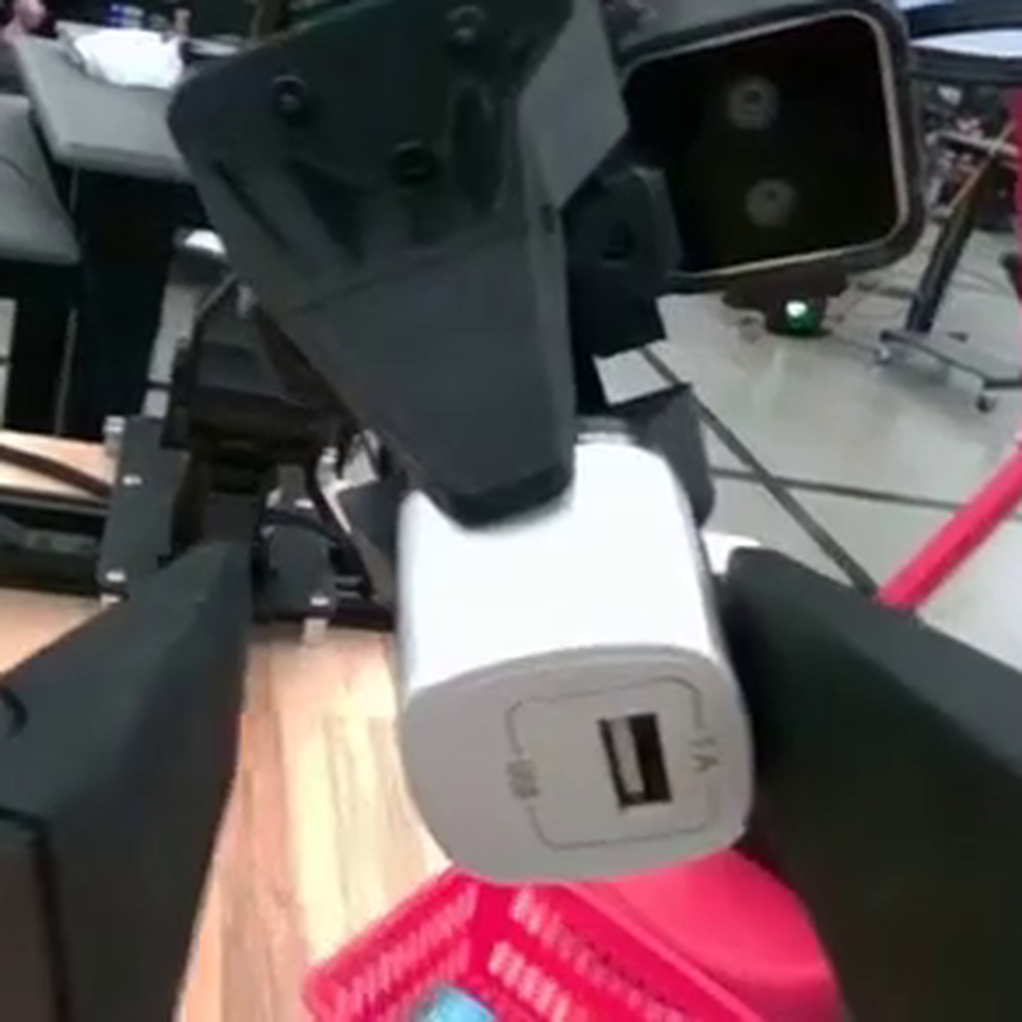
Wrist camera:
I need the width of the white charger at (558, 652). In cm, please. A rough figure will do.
3
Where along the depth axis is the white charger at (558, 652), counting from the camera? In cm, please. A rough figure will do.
9
